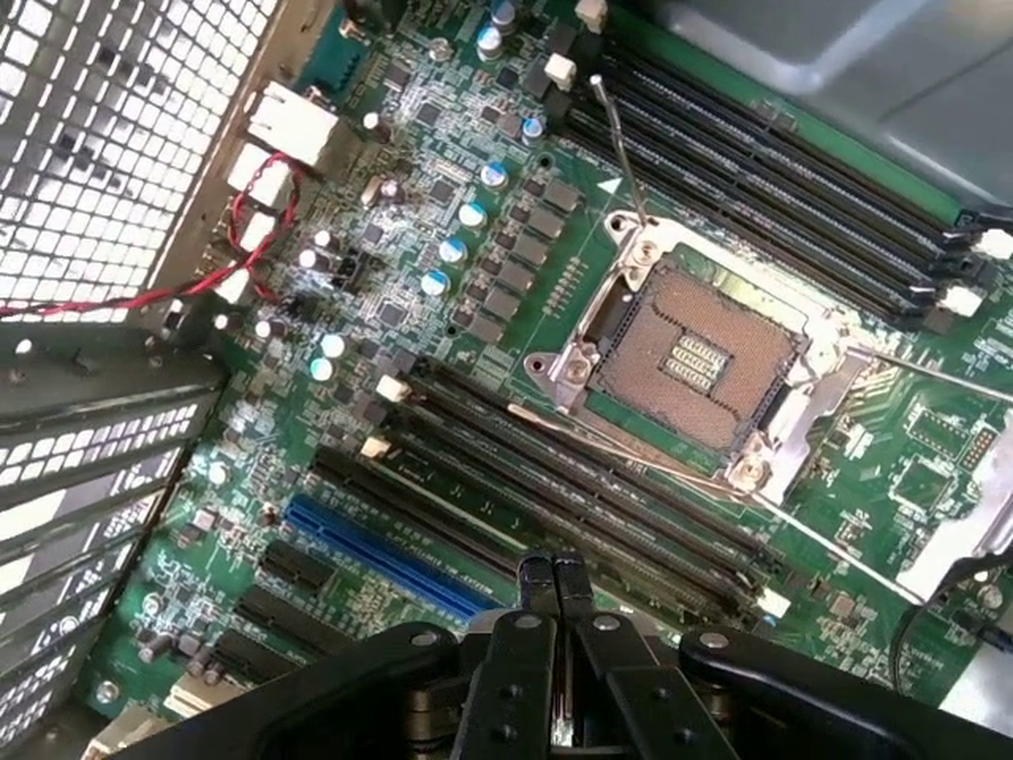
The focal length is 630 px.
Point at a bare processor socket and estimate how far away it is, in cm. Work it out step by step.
Position in the image: (697, 357)
Endpoints: (626, 322), (769, 402)
Size in pixels = √((769 − 626)² + (402 − 322)²) = 164 px
Actual size ≈ 5.7 cm
Depth = focal length × actual size / size in pixels = 630 × 5.7 / 164 = 21.9 cm
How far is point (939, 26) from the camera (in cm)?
14.7
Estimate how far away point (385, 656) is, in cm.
9.5
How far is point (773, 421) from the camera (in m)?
0.213
